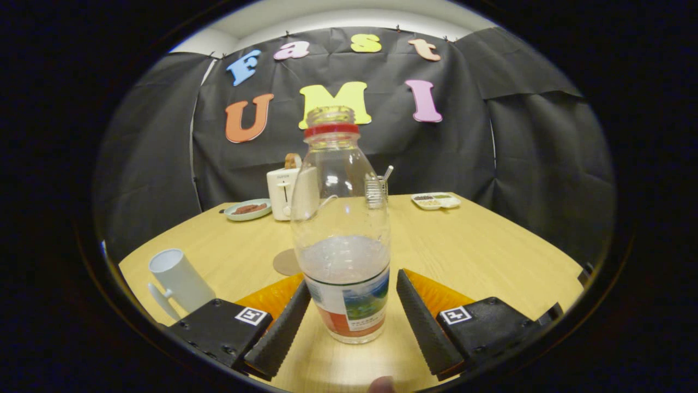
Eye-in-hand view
the bottle at (344, 230) camera range ... 97 millimeters
camera range to the desk at (480, 245) ... 277 millimeters
the surface at (397, 236) / the coaster at (286, 263) distance ... 227 millimeters
the surface at (303, 115) range from camera ... 734 millimeters
point-to-point distance the toaster at (284, 190)–the desk at (480, 245) ... 500 millimeters
the coaster at (286, 263) depth ... 254 millimeters
